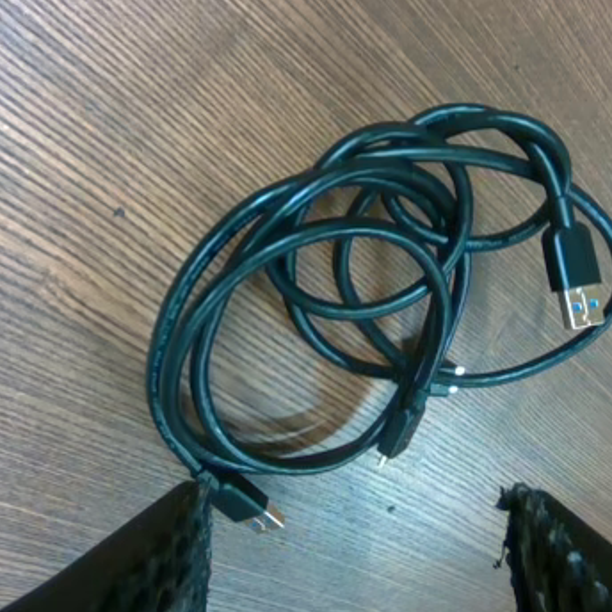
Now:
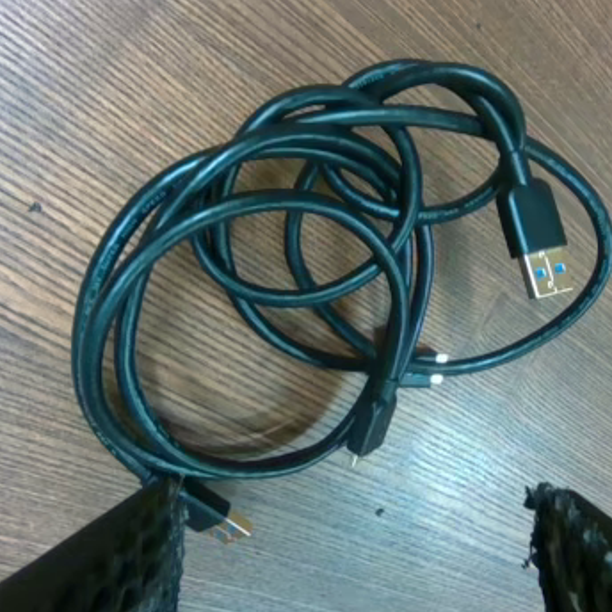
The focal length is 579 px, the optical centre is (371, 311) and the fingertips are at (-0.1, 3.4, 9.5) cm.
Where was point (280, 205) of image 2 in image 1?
[362, 231]
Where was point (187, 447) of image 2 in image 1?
[238, 444]
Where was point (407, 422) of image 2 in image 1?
[423, 427]
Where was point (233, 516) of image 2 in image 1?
[270, 509]
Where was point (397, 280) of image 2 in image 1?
[444, 302]
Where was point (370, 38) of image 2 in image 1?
[425, 72]
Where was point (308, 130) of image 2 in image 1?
[384, 164]
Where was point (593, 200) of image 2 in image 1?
out of view
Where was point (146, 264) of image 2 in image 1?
[235, 281]
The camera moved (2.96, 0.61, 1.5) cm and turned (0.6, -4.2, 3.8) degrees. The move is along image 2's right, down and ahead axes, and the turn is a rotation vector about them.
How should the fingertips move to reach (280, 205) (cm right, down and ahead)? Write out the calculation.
Same point in image 1: (362, 231)
Lens distortion: small
With the camera's turn undone = (362, 231) rotated by (-0.6, 4.2, -3.8) degrees = (399, 236)
Parallax in x = 399 - 280 = 119 px
Pixels from centre = 399 - 371 = 28 px
Depth = (focal length * move right - pixels from centre * move ahead) / parallax = (579 * 2.96 - 28 * 1.5) / 119 = (1713.84 - 42) / 119 = 1671.84 / 119 = 14.0 cm
Right of the camera = (x - centre x) * depth / focal length = (280 - 371) * 14.0 / 579 = -2.2 cm
Down from the camera = (y - centre y) * depth / focal length = (205 - 311) * 14.0 / 579 = -2.6 cm
From the fingertips = (right, down, depth) - fingertips = (-2.2, -2.6, 14.0) - (-0.1, 3.4, 9.5) = (-2.1, -6.0, 4.5) cm
Between the fingers? no
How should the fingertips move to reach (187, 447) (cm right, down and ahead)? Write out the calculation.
Same point in image 1: (238, 444)
Lens distortion: small
With the camera's turn undone = (238, 444) rotated by (-0.6, 4.2, -3.8) degrees = (291, 456)
Parallax in x = 291 - 187 = 104 px
Pixels from centre = 291 - 371 = -80 px
Depth = (focal length * move right - pixels from centre * move ahead) / parallax = (579 * 2.96 - (-80) * 1.5) / 104 = (1713.84 - (-120)) / 104 = 1833.84 / 104 = 17.6 cm
Right of the camera = (x - centre x) * depth / focal length = (187 - 371) * 17.6 / 579 = -5.6 cm
Down from the camera = (y - centre y) * depth / focal length = (447 - 311) * 17.6 / 579 = 4.1 cm
From the fingertips = (right, down, depth) - fingertips = (-5.6, 4.1, 17.6) - (-0.1, 3.4, 9.5) = (-5.5, 0.7, 8.1) cm
Between the fingers? no
